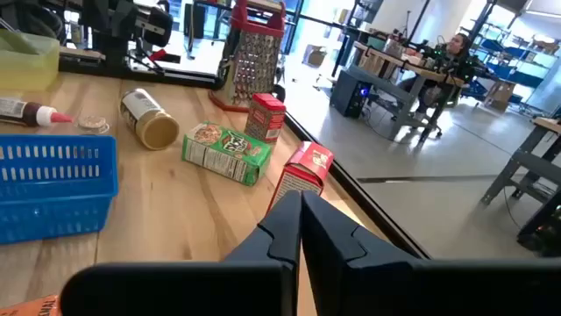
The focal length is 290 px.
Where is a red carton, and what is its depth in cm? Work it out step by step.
Position in the image: (307, 167)
Endpoints: (282, 174), (322, 190)
Span in the image = sqrt((322 - 282)^2 + (190 - 174)^2) = 43 px
Actual span: about 3.9 cm
Distance = focal length * actual span / span in the image = 290 * 3.9 / 43 = 26.3 cm
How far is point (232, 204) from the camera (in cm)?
38.8
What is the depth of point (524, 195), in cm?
277.6
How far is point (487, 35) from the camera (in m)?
4.654
